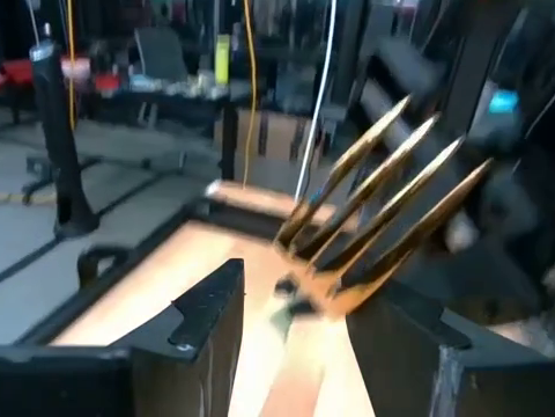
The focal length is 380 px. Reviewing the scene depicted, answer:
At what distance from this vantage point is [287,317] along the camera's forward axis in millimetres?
468

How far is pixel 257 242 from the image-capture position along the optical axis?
2.021 feet

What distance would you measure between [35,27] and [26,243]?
2606 millimetres

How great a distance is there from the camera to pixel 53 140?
1924mm

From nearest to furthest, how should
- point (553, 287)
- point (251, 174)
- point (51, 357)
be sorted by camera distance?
1. point (51, 357)
2. point (553, 287)
3. point (251, 174)

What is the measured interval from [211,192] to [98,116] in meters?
3.734

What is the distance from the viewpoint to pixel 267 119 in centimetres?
333.8

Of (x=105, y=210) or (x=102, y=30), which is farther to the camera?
(x=102, y=30)

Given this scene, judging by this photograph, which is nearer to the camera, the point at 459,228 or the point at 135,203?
the point at 459,228

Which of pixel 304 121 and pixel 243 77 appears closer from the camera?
pixel 243 77

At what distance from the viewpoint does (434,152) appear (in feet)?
0.502

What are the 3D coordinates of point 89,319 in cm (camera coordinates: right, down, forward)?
(-22.6, 13.3, 42.9)

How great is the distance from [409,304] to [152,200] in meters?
2.763

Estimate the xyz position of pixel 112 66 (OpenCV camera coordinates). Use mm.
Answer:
(-1060, -911, 2327)

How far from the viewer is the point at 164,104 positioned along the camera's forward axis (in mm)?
1929

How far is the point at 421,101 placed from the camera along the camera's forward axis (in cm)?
16.8

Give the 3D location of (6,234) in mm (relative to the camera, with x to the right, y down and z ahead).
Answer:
(-1621, 156, 2096)

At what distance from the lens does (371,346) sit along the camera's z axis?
0.083m

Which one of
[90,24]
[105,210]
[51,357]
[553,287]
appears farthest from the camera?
[90,24]

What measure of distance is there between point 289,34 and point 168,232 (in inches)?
122.10

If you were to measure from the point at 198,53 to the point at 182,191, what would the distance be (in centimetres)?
139.9

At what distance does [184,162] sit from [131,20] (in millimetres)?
1490

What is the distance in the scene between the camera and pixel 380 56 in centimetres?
17.7
